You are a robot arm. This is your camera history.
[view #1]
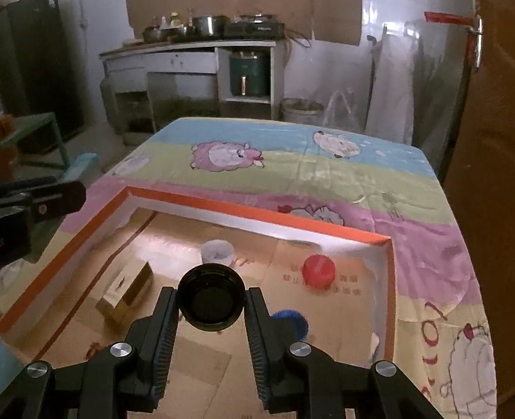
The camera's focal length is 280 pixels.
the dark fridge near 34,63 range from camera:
163 cm.
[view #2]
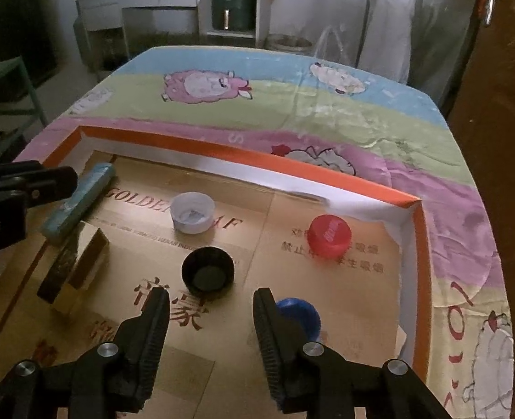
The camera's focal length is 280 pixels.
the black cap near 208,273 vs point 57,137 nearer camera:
The black cap near 208,273.
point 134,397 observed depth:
6 cm.
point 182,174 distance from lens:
22 cm.
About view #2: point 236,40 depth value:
141 cm.
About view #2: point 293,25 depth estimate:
160 cm.
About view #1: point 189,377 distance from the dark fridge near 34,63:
272 cm.
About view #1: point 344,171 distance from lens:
41 cm.
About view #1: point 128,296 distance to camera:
21 cm.
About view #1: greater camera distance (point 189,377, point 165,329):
Point 189,377.
